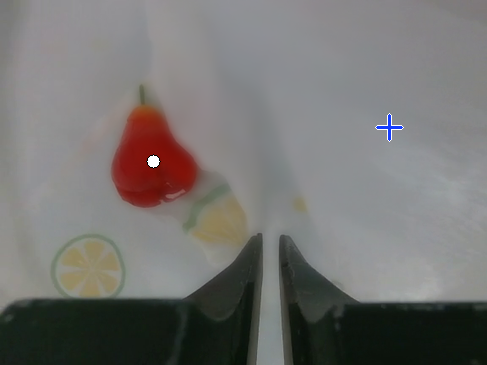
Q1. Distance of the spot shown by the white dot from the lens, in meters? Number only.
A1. 0.241

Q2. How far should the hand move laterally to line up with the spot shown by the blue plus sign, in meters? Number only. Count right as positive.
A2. 0.081

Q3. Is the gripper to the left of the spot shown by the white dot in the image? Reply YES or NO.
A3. NO

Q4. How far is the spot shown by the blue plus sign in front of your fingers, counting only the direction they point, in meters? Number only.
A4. 0.101

